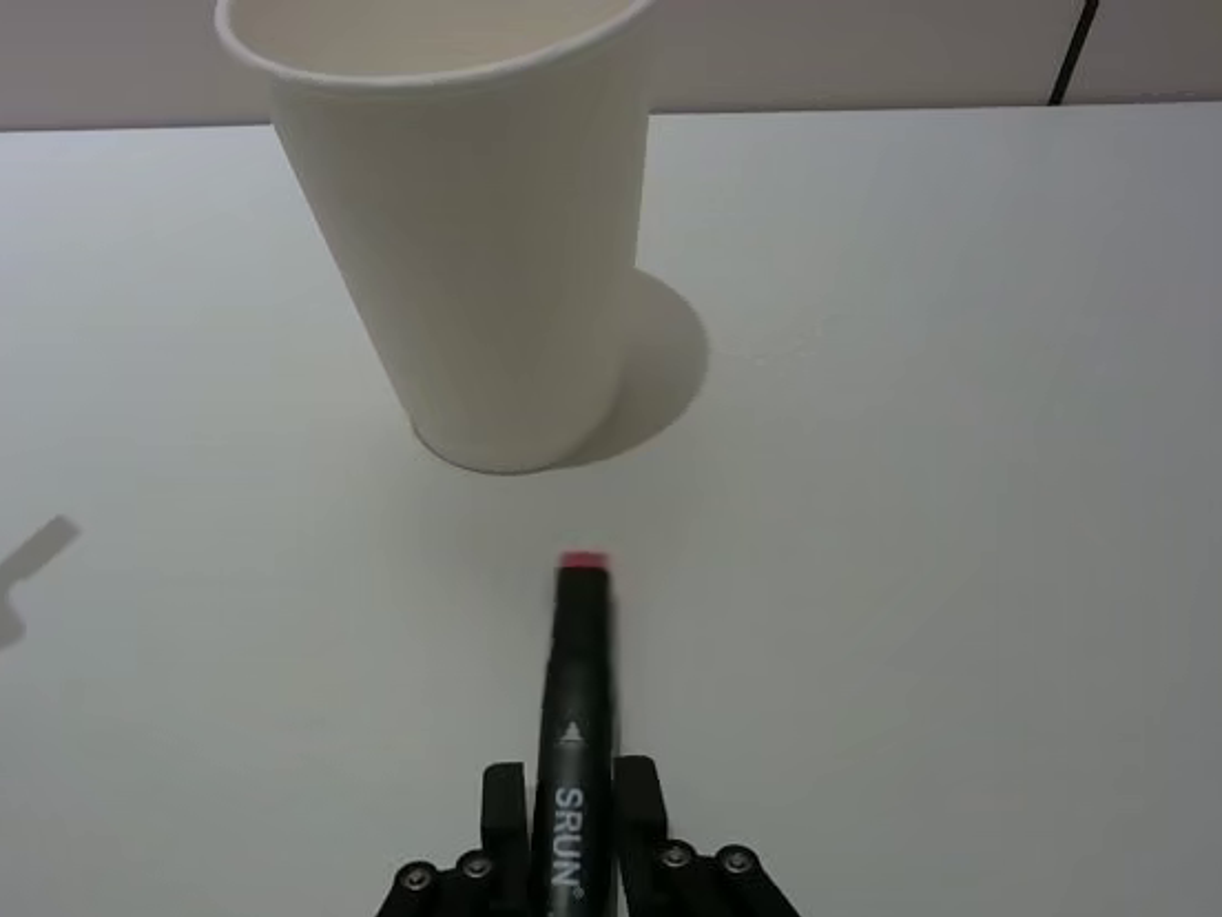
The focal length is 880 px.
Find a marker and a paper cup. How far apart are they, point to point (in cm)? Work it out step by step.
Marker: at (570, 880), depth ≈ 15.9 cm
Paper cup: at (461, 138), depth ≈ 14.6 cm
Difference in the image plane ≈ 13.1 cm
Depth difference = 15.9 - 14.6 = 1.3 cm
Distance = sqrt(difference in the image plane^2 + depth difference^2) = sqrt(13.1^2 + 1.3^2) = 13.2 cm
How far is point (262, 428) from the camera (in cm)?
25.9
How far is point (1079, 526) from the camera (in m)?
0.215
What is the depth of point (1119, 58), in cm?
30.9
